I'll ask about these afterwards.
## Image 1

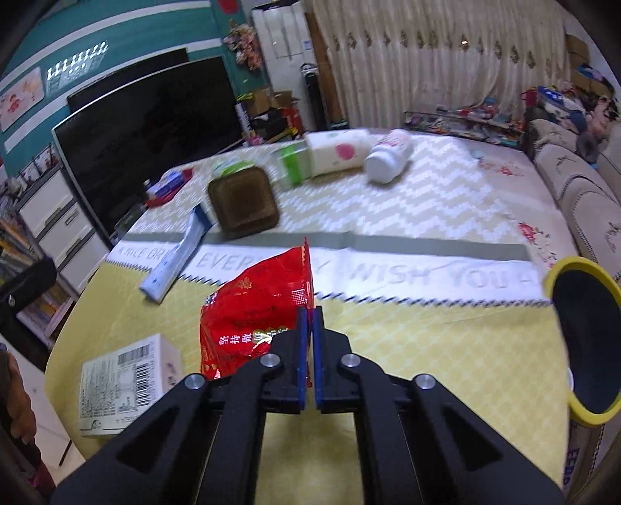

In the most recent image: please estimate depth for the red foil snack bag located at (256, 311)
About 13.0cm
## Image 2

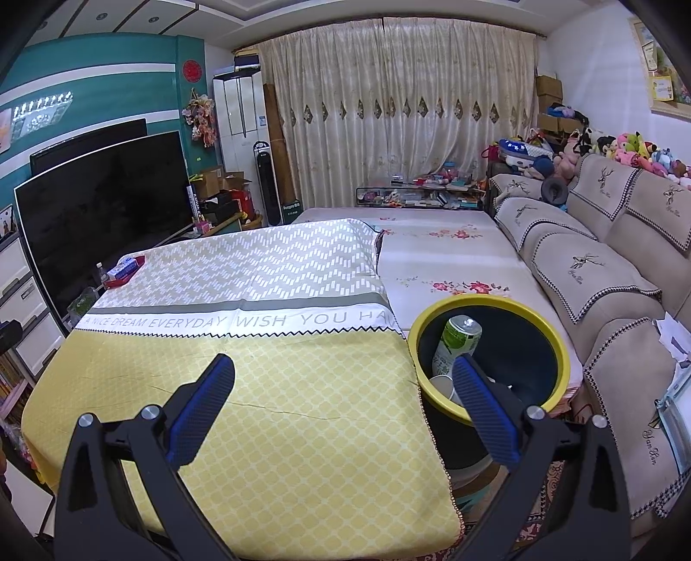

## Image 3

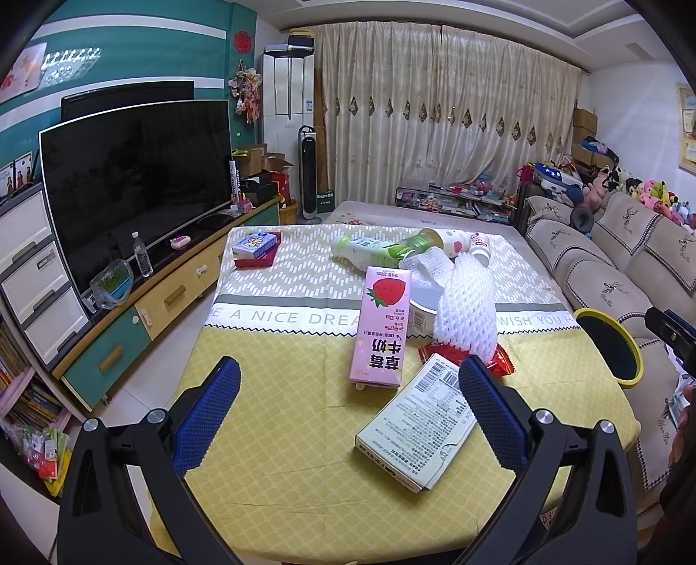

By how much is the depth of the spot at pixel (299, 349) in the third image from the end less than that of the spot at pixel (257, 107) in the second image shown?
206.8cm
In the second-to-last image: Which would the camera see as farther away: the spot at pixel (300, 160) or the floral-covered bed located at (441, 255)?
The spot at pixel (300, 160)
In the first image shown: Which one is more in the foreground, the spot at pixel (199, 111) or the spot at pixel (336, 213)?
The spot at pixel (336, 213)
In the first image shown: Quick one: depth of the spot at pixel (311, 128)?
About 224.4cm
